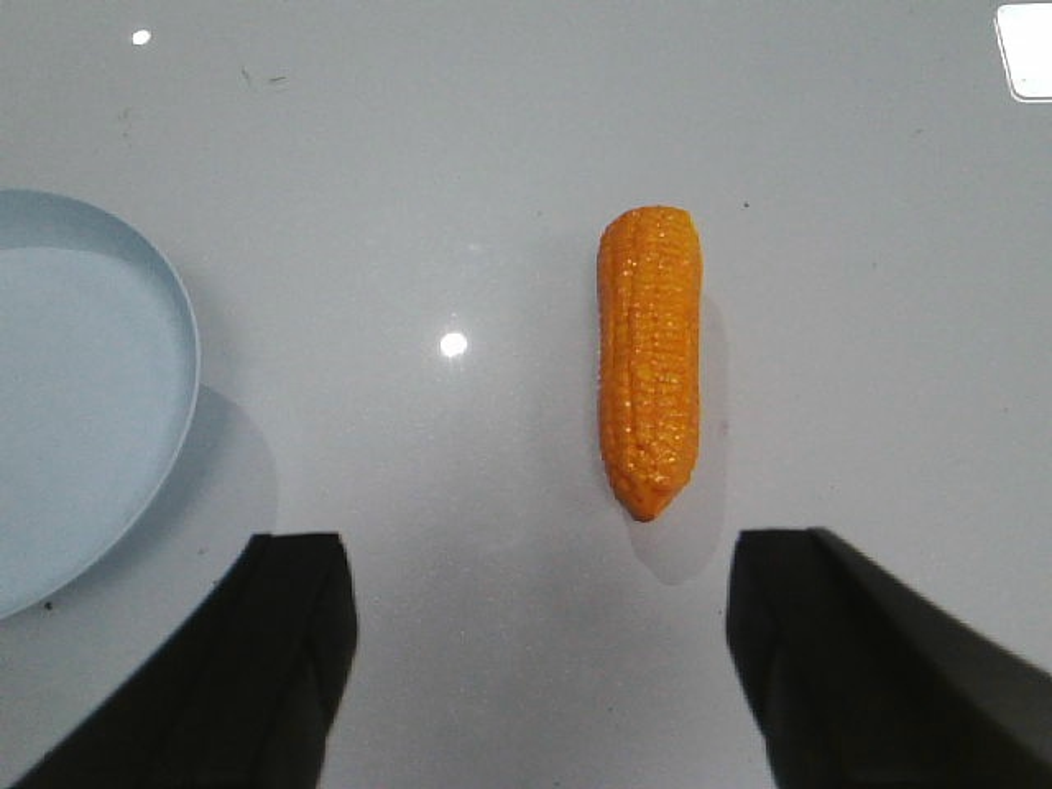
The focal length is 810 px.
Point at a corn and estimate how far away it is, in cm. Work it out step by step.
Location: (648, 247)
Edges: (650, 207), (650, 520)
Size in pixels = 520 - 207 = 313 px
Actual size: about 13.0 cm
Depth = focal length * actual size / size in pixels = 810 * 13.0 / 313 = 33.6 cm
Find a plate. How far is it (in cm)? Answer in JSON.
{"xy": [101, 352], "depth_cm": 39.0}
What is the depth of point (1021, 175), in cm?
37.9
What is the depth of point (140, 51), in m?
0.50
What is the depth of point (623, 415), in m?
0.30
